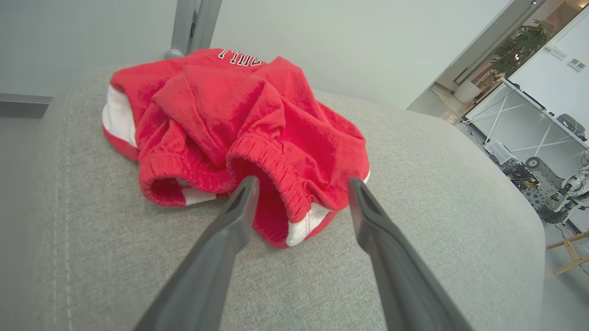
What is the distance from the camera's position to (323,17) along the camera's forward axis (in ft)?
1.874

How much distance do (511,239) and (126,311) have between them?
539mm

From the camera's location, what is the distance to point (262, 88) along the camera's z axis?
14.3cm

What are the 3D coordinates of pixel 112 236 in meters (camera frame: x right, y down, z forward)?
(-0.112, 0.044, 0.136)

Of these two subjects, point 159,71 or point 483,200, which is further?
point 483,200

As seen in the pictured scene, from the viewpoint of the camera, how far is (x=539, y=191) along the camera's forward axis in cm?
187.1

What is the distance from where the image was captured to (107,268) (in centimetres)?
12.7

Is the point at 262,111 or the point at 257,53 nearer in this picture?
the point at 262,111

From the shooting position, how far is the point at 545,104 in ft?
8.200

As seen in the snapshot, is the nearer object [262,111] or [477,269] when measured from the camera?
[262,111]

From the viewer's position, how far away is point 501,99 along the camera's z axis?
2.874 meters

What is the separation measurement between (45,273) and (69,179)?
2.68 inches

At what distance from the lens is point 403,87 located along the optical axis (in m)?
0.971

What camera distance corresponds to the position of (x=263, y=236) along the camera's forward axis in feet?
0.503

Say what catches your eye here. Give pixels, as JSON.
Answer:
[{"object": "grey seat", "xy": [413, 239]}]

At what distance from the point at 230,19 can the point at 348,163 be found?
493mm

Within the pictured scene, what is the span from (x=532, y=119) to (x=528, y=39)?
1.748 meters

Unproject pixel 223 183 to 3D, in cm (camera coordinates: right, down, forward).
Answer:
(-4.4, 1.1, 13.9)
